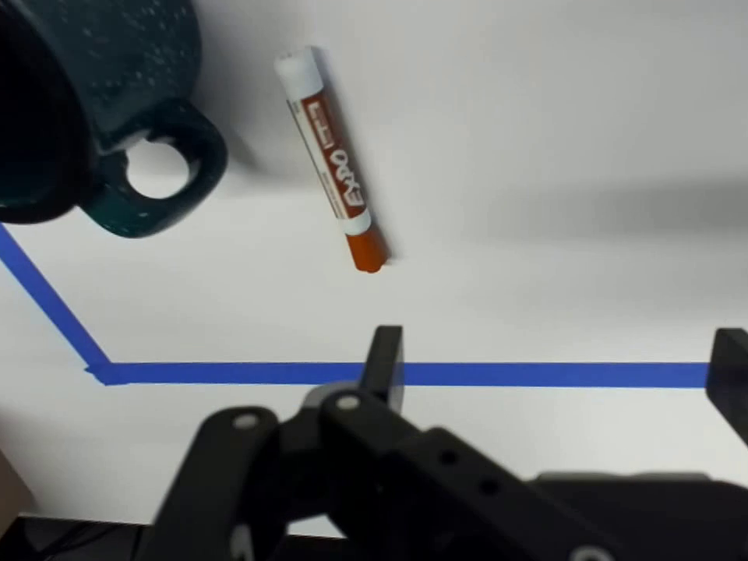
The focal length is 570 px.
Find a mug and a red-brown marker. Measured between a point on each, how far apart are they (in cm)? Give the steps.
Mug: pixel (72, 71), depth ≈ 18.9 cm
Red-brown marker: pixel (322, 133), depth ≈ 26.6 cm
Offset in the image plane ≈ 6.6 cm
Depth offset = 26.6 - 18.9 = 7.7 cm
Total distance = √(offset in the image plane² + depth offset²) = √(6.6² + 7.7²) = 10.1 cm
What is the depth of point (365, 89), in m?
0.259
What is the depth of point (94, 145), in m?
0.206
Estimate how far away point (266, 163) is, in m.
0.293
